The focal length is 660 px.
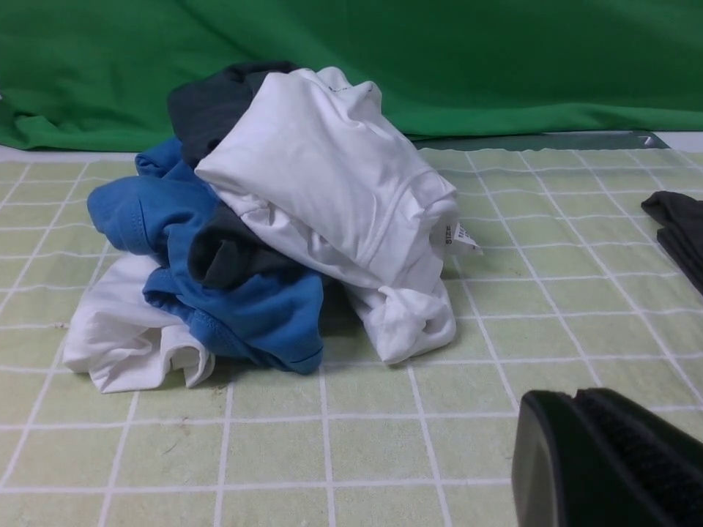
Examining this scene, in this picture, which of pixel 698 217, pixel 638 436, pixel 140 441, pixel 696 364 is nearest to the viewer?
pixel 638 436

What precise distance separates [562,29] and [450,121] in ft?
0.393

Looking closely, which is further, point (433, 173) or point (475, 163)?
point (475, 163)

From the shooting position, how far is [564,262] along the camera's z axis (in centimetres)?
45.0

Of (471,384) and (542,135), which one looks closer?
(471,384)

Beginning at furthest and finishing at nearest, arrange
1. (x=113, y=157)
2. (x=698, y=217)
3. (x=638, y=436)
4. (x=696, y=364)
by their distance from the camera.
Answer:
1. (x=113, y=157)
2. (x=698, y=217)
3. (x=696, y=364)
4. (x=638, y=436)

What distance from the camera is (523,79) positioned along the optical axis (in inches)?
24.37

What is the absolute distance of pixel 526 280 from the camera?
43.0 cm

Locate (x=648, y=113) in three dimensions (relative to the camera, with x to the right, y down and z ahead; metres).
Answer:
(0.277, -0.141, 0.641)

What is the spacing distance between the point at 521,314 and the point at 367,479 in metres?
0.156

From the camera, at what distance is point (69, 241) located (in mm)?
455

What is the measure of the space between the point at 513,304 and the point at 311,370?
13.7 cm

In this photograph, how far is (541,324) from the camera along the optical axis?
0.392 meters

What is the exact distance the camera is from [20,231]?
0.465 m

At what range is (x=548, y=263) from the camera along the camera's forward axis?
0.447 metres

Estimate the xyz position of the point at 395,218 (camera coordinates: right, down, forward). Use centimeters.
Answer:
(2.4, -2.5, 37.4)

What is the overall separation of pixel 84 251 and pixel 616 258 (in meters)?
0.359

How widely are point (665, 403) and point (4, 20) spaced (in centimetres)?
57.1

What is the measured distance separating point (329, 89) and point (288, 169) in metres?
0.087

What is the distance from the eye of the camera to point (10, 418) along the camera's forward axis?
31.6 centimetres

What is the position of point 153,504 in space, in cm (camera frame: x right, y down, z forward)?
(-8.4, 10.3, 27.8)

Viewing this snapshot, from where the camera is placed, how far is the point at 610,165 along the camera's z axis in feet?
1.896

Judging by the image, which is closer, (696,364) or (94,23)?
(696,364)
